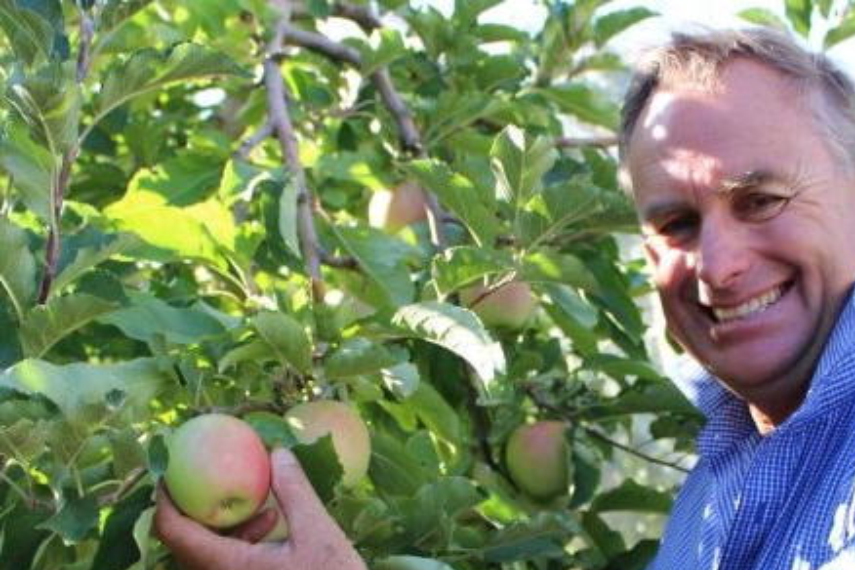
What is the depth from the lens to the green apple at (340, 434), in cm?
142.4
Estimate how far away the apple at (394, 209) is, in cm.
204.7
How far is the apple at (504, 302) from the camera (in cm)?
182.5
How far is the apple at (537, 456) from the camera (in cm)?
186.2
